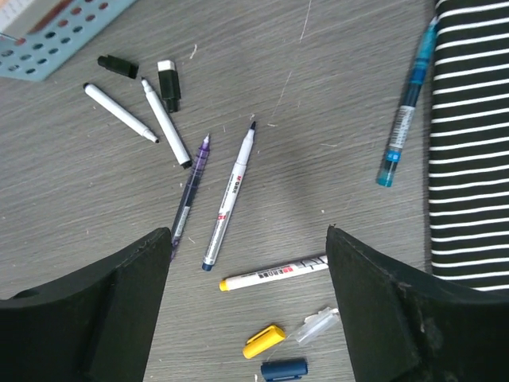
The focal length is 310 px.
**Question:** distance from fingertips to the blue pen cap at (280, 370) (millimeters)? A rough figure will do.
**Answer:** roughly 190 mm

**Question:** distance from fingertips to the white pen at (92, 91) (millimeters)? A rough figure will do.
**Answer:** roughly 213 mm

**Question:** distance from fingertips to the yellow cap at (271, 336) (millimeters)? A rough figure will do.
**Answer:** roughly 162 mm

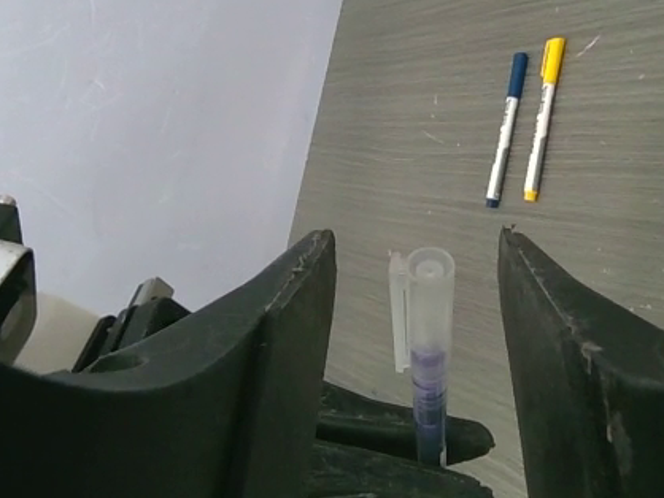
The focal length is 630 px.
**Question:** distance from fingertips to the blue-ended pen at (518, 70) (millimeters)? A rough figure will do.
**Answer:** roughly 429 mm

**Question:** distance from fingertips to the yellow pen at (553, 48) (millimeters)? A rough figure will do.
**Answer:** roughly 411 mm

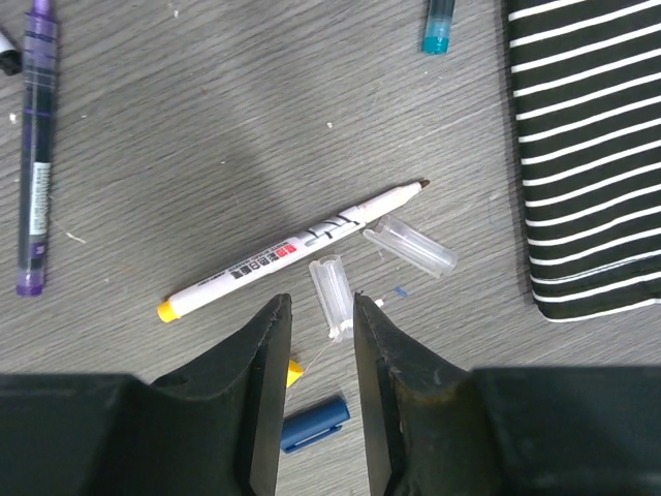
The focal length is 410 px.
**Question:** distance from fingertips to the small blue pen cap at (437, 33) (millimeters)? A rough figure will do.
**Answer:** roughly 114 mm

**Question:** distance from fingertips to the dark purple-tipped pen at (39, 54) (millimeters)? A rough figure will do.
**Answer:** roughly 135 mm

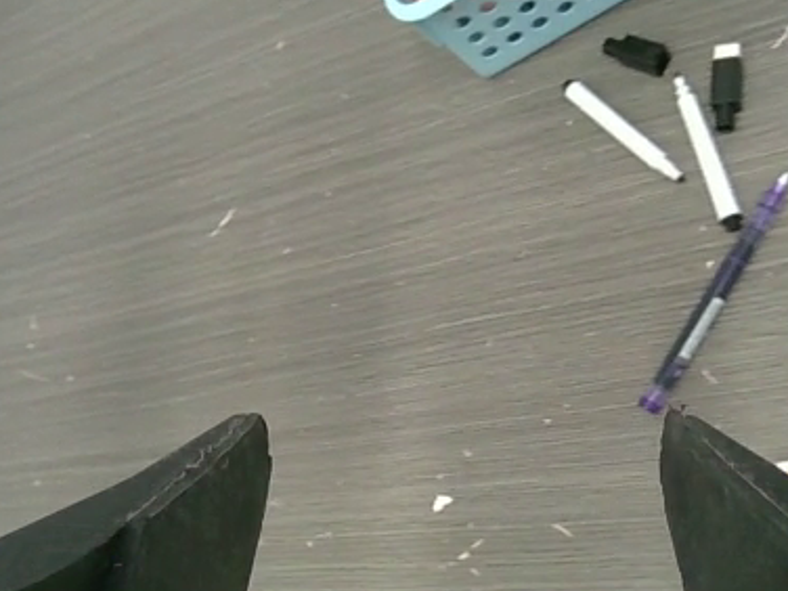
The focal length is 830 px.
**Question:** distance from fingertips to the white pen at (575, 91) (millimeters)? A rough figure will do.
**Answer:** roughly 302 mm

